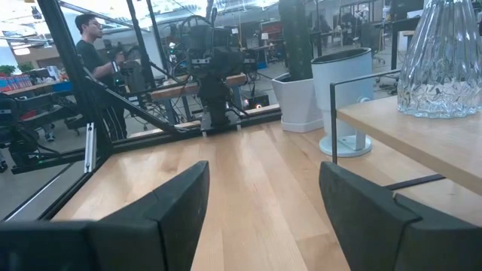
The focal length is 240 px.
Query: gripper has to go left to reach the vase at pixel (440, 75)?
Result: no
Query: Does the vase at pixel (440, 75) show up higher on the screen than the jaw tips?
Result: yes
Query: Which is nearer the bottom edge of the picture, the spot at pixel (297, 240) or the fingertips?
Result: the spot at pixel (297, 240)
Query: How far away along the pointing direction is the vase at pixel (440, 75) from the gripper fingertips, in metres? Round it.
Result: 0.12
